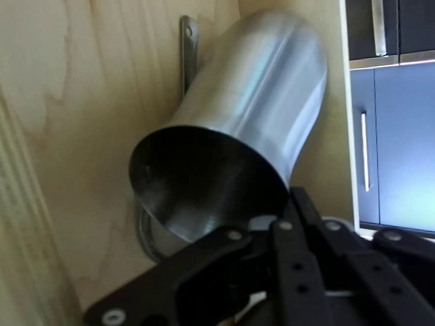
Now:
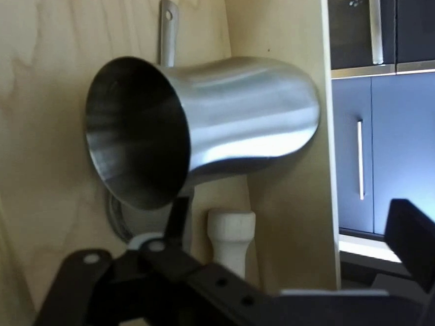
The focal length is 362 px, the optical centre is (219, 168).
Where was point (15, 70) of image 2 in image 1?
[47, 104]
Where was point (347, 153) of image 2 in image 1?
hidden
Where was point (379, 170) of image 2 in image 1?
[384, 162]
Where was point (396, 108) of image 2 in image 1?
[400, 98]
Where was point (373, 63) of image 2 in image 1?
[376, 54]
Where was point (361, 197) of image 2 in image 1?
[367, 189]
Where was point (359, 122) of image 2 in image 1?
[363, 114]
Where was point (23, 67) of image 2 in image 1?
[55, 101]
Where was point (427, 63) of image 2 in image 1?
[431, 53]
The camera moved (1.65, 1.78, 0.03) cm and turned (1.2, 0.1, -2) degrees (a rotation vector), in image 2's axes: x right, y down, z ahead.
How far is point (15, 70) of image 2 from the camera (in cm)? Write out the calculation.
In image 1: (47, 104)
Lens distortion: small
Corrected for the turn = (47, 104) rotated by (-1.2, -0.1, 2) degrees = (49, 106)
Shift in y = 106 - 70 = 36 px
Pixels from centre = 106 - 168 = -62 px
Depth = (focal length · move down - pixels from centre · move ahead) / shift = (362 · 1.78 - (-62) · 0.03) / 36 = (644.36 - (-1.86)) / 36 = 646.22 / 36 = 18.0 cm
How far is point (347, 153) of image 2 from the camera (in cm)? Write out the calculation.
In image 1: hidden, so can't triangulate
Estimated depth ≈ 149.7 cm
